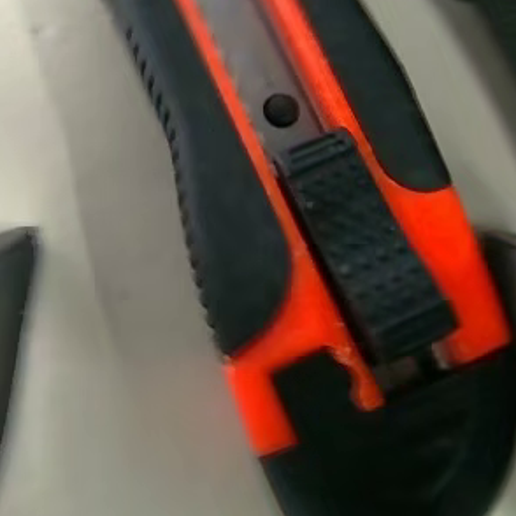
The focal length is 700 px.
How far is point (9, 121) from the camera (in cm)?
10.9
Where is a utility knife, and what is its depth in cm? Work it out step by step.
Position in the image: (295, 181)
Opposite edges: (180, 201), (421, 115)
Size in pixels = √((421 − 180)² + (201 − 115)²) = 256 px
Real size ≈ 3.5 cm
Depth = focal length × real size ÷ size in pixels = 700 × 3.5 ÷ 256 = 9.6 cm
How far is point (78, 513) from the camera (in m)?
0.096
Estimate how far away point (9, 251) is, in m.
0.092
